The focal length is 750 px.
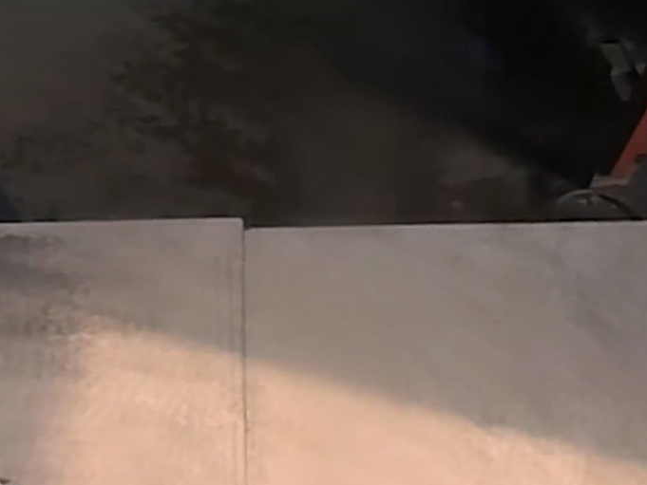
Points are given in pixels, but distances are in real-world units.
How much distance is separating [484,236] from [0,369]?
821mm

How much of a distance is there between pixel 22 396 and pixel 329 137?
1.199m

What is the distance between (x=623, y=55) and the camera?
76.77 inches

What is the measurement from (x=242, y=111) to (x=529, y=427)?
51.16 inches

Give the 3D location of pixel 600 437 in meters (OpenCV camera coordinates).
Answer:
(0.400, 0.285, 1.120)

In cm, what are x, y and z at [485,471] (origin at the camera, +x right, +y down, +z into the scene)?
(22.4, 32.0, 105.0)

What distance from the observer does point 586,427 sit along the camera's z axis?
1.130 m

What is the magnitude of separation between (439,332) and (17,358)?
67.2 cm

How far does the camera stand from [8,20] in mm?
1917

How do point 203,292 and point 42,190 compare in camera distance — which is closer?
point 203,292

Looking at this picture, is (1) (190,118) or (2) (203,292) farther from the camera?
(1) (190,118)

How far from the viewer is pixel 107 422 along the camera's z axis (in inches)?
42.47

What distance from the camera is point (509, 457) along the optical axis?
107.4 cm

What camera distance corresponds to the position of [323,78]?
7.180 feet

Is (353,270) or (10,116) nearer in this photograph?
(353,270)

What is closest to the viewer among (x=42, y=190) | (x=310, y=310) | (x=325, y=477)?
(x=325, y=477)

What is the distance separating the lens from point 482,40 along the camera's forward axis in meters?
2.143

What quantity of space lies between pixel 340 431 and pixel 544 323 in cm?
38.2

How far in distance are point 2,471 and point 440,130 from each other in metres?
1.483

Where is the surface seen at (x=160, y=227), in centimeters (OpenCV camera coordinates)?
(-29.0, -2.6, 131.6)

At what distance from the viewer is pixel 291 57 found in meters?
2.250

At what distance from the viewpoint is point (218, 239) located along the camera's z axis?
1.295 metres

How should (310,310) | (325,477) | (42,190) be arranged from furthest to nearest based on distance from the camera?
(42,190) > (310,310) > (325,477)
